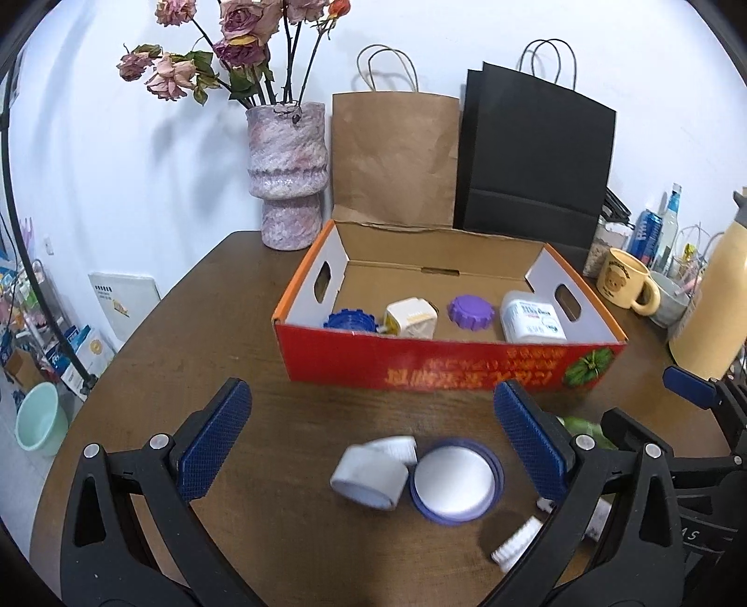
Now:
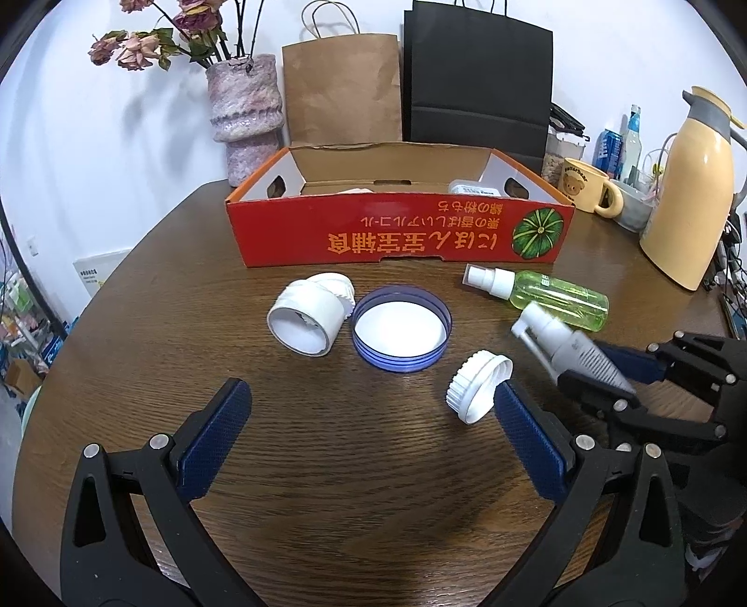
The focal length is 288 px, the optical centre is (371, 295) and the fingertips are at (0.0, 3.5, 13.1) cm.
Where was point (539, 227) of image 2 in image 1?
[591, 363]
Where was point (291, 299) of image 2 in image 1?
[355, 472]
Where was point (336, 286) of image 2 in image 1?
[403, 453]
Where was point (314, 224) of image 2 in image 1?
[373, 360]
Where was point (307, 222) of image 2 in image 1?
[365, 357]
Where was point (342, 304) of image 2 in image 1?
[406, 468]
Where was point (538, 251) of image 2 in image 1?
[583, 381]
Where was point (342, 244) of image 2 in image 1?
[400, 377]
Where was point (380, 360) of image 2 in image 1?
[434, 515]
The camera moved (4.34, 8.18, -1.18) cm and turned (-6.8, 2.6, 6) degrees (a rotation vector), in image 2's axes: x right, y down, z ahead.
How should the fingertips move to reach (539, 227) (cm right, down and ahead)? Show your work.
Match in image 1: (591, 363)
Lens distortion: too large to triangulate
Depth ≈ 23.4 cm
Right of the camera ≈ 15.9 cm
Down from the camera ≈ -6.5 cm
Offset = (right, down, depth) - fingertips = (15.9, -6.5, 23.4) - (0.0, 3.5, 13.1) = (15.9, -10.0, 10.3) cm
Between the fingers? no
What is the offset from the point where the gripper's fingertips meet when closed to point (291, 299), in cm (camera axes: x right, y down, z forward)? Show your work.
Match in image 1: (355, 472)
Lens distortion: too large to triangulate
Depth ≈ 16.2 cm
Right of the camera = (x - centre x) · depth / focal length = (291 - 371) · 16.2 / 288 = -4.5 cm
Down from the camera = (y - centre y) · depth / focal length = (299 - 295) · 16.2 / 288 = 0.2 cm
Offset = (right, down, depth) - fingertips = (-4.5, 0.2, 16.2) - (0.0, 3.5, 13.1) = (-4.5, -3.3, 3.1) cm
Between the fingers? no
